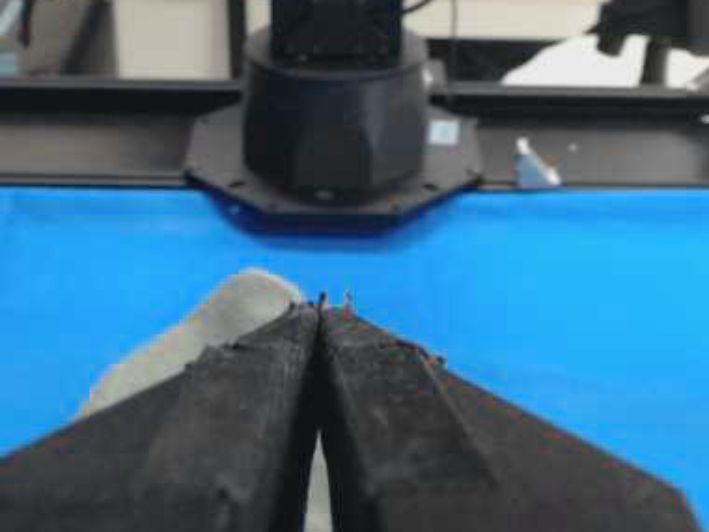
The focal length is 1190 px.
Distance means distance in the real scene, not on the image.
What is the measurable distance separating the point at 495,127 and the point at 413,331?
0.946 feet

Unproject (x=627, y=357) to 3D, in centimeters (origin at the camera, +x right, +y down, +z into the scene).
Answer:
(14.5, 4.9, 63.8)

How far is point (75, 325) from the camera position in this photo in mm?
648

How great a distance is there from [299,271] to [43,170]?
0.702ft

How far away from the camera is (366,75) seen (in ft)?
2.329

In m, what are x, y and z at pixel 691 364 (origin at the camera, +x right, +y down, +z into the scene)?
(0.178, 0.052, 0.634)

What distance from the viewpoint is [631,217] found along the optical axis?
77.8 centimetres

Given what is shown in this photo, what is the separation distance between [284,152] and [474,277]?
142mm

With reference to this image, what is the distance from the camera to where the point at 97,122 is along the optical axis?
2.876 feet

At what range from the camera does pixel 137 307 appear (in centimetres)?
66.8

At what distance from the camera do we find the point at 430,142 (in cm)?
81.8

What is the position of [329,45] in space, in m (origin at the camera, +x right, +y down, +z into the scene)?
(-0.015, -0.131, 0.712)

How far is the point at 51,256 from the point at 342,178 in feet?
0.607

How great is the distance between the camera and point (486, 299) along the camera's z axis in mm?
684

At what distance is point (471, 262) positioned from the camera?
72.2 centimetres

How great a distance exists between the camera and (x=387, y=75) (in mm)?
716

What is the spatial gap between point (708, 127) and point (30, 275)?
20.17 inches

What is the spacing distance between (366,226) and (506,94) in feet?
0.727
